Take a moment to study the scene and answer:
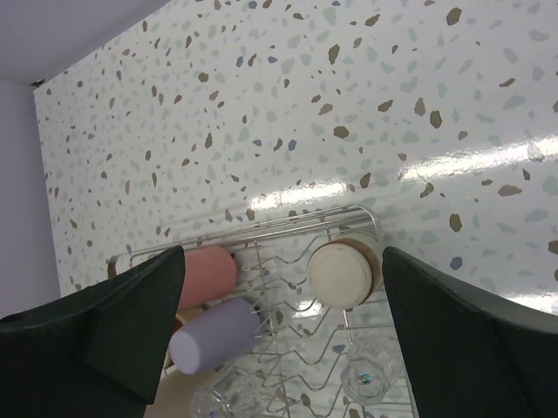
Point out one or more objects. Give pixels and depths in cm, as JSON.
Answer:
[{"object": "pink cup", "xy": [206, 274], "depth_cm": 44.4}, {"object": "lavender cup", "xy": [214, 335], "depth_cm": 40.8}]

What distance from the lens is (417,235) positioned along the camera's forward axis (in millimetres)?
402

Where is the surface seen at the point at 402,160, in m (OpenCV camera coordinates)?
(0.138, -0.064, 0.407)

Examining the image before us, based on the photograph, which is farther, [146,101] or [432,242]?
[146,101]

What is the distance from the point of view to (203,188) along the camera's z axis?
0.551 metres

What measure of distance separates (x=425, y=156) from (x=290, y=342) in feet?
1.013

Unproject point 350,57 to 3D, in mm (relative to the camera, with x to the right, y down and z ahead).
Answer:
(82, -197, 430)

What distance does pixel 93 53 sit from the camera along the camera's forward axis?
0.671 meters

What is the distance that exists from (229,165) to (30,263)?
557 mm

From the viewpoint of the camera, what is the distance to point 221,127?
0.530m

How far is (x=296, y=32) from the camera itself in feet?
1.523

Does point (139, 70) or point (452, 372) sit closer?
point (452, 372)

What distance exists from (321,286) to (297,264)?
14.0cm

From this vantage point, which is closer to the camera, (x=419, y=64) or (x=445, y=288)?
(x=445, y=288)

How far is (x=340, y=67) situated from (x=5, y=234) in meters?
0.757

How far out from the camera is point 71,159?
28.31 inches

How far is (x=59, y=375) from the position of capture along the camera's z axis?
6.7 cm

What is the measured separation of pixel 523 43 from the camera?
34.6 cm
